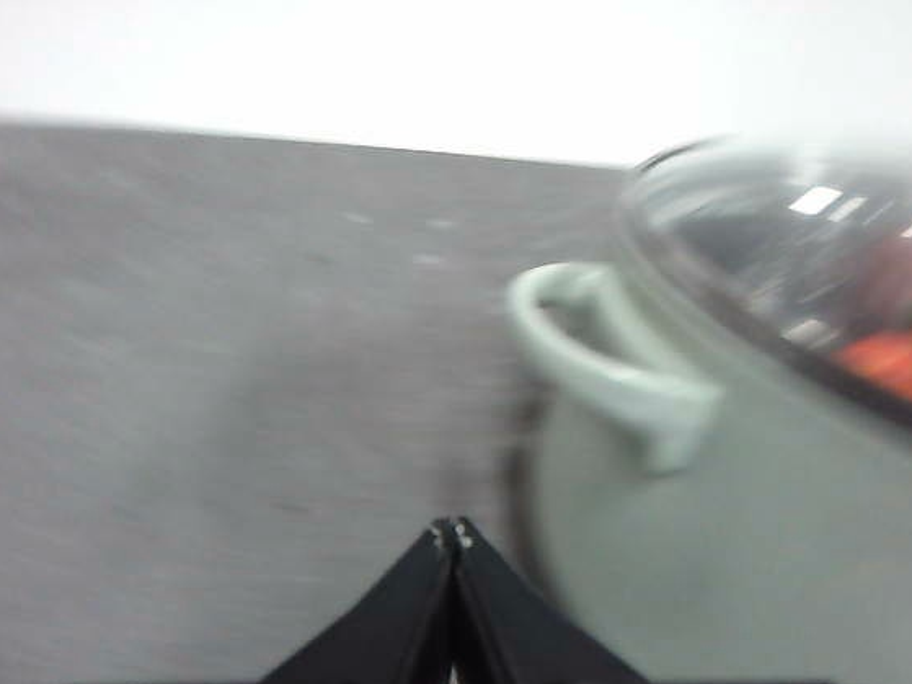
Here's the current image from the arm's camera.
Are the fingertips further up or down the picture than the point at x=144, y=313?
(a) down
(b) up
(a)
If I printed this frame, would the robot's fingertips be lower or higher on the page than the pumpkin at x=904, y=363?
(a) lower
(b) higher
(a)
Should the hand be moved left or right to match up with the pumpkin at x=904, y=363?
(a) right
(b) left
(a)
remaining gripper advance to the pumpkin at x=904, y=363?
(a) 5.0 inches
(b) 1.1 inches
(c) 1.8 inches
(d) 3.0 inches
(a)
